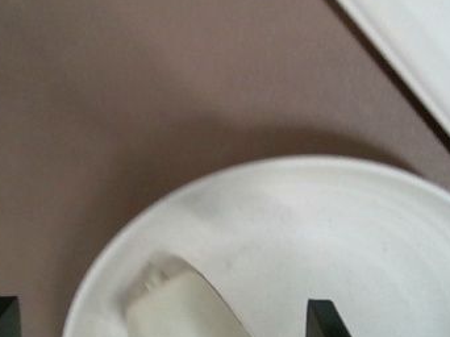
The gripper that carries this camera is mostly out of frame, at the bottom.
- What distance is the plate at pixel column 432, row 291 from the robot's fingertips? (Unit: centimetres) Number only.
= 12.4
